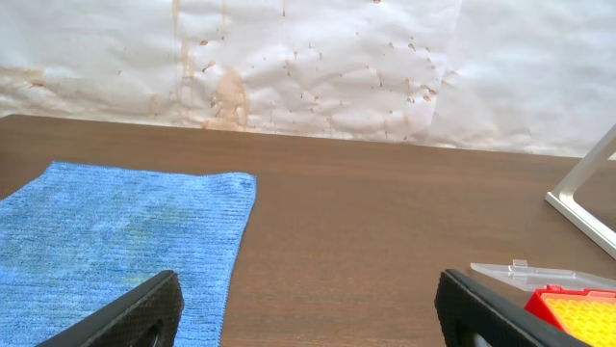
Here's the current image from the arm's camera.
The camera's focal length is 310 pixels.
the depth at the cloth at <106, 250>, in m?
0.318 m.

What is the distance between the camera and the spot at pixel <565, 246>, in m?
0.391 m.

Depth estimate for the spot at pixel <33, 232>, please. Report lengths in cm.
33.1 cm.

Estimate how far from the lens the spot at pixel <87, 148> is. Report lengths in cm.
50.4 cm.

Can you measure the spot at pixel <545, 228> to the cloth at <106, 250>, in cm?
54.0 cm.

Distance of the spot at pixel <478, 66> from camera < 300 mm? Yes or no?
No.

